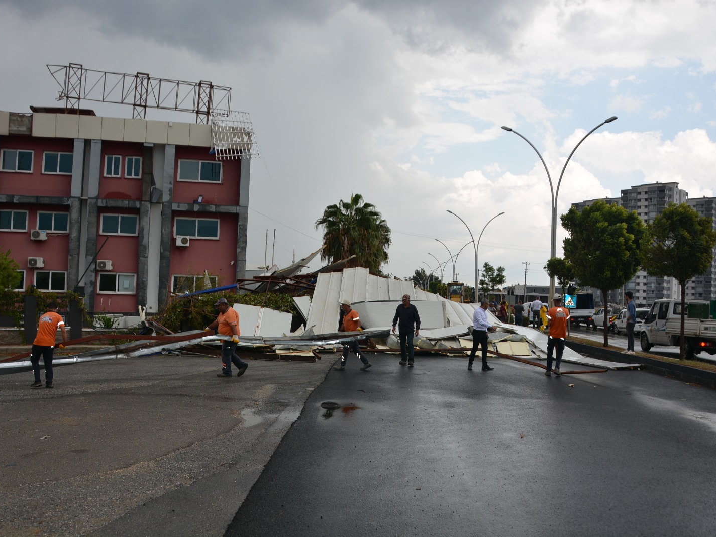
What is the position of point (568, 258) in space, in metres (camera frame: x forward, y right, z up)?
(27.27, 9.40, 0.43)

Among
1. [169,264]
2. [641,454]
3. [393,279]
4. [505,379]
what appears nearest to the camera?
[641,454]

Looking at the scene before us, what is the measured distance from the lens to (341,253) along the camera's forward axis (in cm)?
3630

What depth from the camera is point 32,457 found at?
6.02 metres

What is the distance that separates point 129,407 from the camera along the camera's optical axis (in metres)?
8.73

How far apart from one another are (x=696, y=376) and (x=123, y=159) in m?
27.3

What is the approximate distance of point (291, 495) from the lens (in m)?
4.95

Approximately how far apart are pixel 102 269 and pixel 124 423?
24.8 meters

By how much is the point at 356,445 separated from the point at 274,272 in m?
20.7

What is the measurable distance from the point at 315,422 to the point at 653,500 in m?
4.10

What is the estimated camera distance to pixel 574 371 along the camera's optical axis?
14562mm

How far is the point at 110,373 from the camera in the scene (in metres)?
13.0

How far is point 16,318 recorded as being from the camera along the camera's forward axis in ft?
66.2

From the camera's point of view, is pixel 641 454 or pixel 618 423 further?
pixel 618 423

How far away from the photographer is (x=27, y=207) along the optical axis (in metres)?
30.8

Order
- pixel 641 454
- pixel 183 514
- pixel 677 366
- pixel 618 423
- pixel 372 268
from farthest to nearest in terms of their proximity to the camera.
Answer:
pixel 372 268 → pixel 677 366 → pixel 618 423 → pixel 641 454 → pixel 183 514

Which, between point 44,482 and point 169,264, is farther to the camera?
point 169,264

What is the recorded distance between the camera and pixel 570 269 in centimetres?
4165

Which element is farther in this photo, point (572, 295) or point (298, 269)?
point (572, 295)

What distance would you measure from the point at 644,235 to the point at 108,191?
981 inches

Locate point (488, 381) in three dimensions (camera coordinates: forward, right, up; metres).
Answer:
(12.35, 2.65, -2.28)

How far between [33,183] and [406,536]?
32113 mm

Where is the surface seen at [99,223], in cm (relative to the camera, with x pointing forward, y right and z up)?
(3087, -1325, 229)
